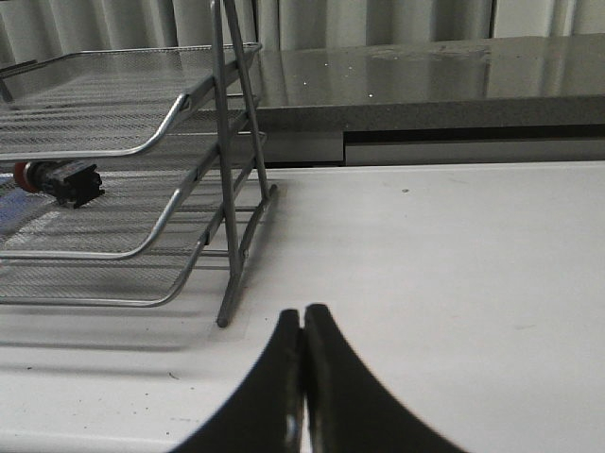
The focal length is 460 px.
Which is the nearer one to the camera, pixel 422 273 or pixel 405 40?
pixel 422 273

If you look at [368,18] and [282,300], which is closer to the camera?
[282,300]

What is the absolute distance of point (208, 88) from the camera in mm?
382

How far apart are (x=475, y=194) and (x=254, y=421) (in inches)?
22.49

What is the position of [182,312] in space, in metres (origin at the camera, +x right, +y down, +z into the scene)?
(-0.104, 0.087, 0.418)

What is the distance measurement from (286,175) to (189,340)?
1.148 feet

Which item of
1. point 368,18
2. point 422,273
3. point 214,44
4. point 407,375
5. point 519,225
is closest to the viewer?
point 407,375

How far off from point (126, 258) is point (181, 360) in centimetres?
10.3

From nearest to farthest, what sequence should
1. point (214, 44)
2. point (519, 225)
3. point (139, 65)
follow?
point (214, 44), point (519, 225), point (139, 65)

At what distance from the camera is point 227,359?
1.193 ft

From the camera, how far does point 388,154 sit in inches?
26.98

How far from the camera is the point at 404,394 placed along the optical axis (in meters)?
0.322

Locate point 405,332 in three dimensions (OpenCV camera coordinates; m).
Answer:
(0.085, 0.094, 0.375)

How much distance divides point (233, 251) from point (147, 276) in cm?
10.2

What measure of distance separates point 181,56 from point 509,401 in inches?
21.79

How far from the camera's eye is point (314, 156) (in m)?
0.696

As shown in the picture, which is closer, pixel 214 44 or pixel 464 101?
pixel 214 44

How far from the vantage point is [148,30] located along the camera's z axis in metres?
1.300

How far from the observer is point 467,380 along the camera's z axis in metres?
0.329

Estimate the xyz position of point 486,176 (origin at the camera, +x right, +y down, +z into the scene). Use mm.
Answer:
(252, -52, 632)

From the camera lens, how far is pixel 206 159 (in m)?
0.389

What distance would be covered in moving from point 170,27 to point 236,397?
1371mm

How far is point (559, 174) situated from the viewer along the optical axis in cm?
62.7
